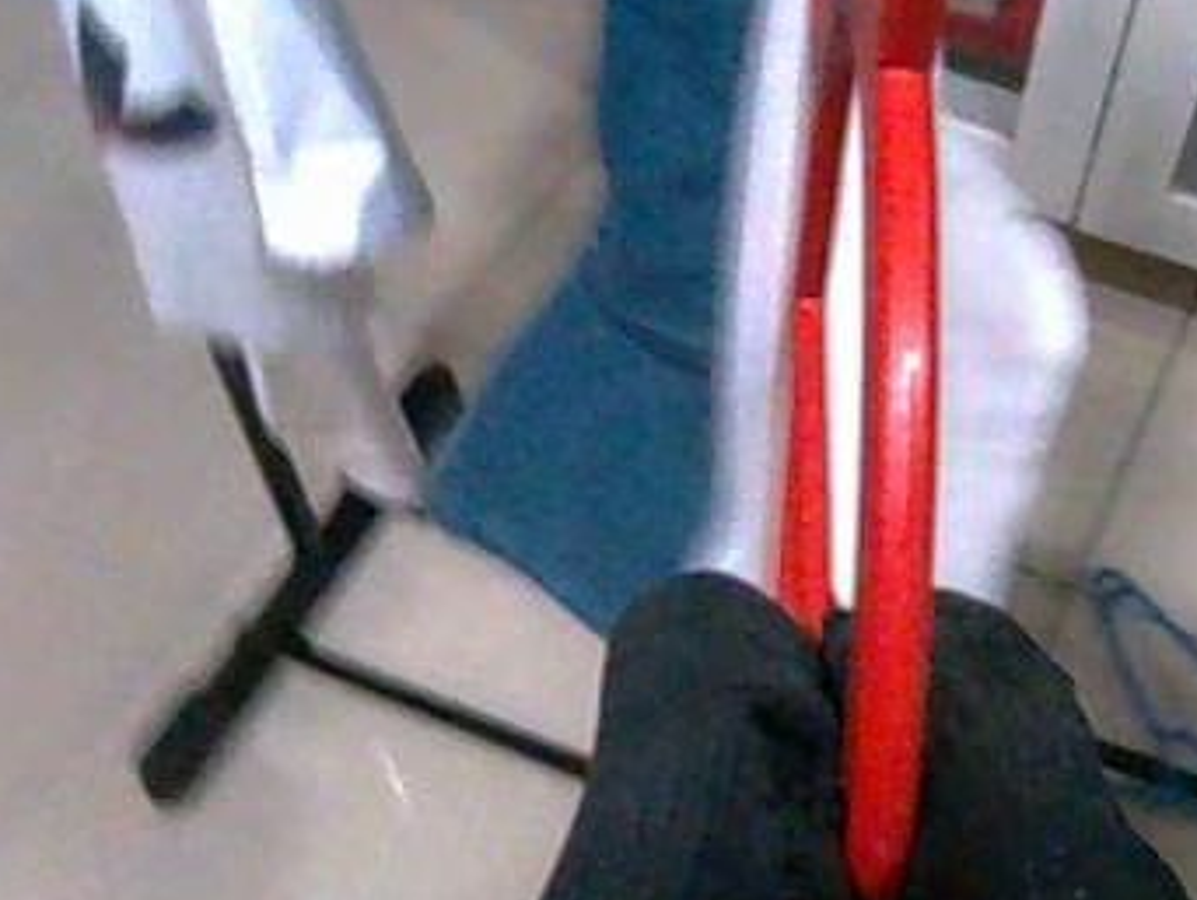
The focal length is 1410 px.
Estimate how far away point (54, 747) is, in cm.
92.5
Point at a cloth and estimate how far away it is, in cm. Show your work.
Position in the image: (257, 155)
Endpoints: (95, 123), (351, 40)
Apparent size = √((351 - 95)² + (123 - 40)²) = 269 px
Actual size ≈ 8.7 cm
Depth = focal length × actual size / apparent size = 1410 × 8.7 / 269 = 45.6 cm
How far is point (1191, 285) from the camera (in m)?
1.19
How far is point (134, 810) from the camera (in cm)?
90.0
